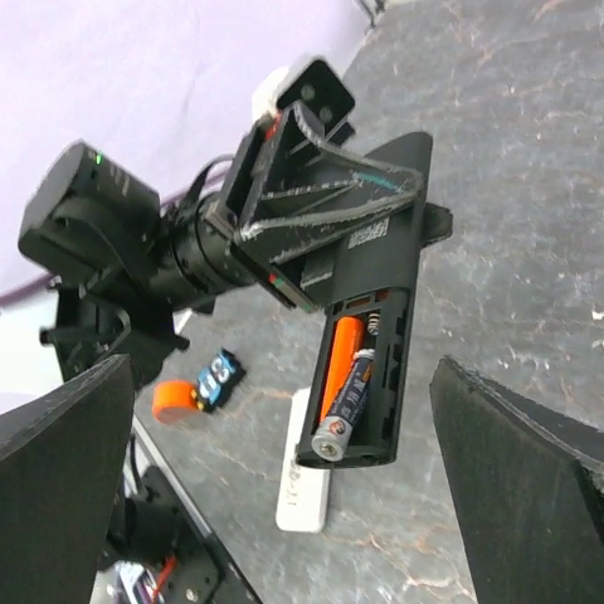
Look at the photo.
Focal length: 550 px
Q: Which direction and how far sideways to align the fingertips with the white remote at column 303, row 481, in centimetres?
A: 1.6cm right or so.
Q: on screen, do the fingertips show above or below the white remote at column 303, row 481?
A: The fingertips appear above the white remote at column 303, row 481 in the image.
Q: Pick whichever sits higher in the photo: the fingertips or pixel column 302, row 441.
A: In the photo, the fingertips appear higher than pixel column 302, row 441.
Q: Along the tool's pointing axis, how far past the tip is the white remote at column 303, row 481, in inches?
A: That'd be 4.0in.
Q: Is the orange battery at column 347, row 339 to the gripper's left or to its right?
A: Right!
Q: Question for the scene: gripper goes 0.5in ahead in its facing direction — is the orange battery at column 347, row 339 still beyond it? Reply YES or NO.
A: YES
